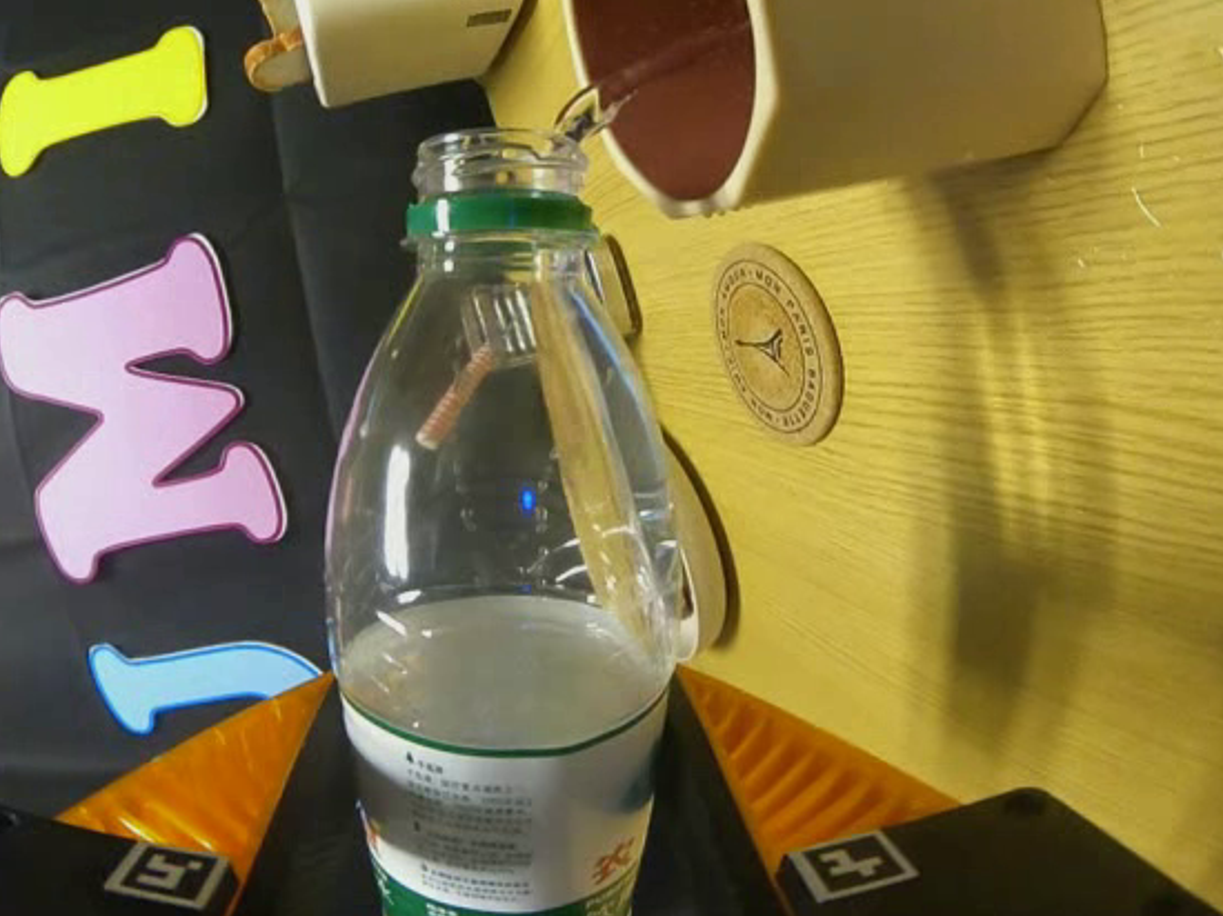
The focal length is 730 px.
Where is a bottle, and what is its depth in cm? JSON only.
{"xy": [510, 601], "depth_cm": 10.3}
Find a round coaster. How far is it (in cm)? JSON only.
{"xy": [777, 345], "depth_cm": 29.6}
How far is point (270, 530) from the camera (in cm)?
66.0
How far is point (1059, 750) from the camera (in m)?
0.162
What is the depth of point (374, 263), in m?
0.692
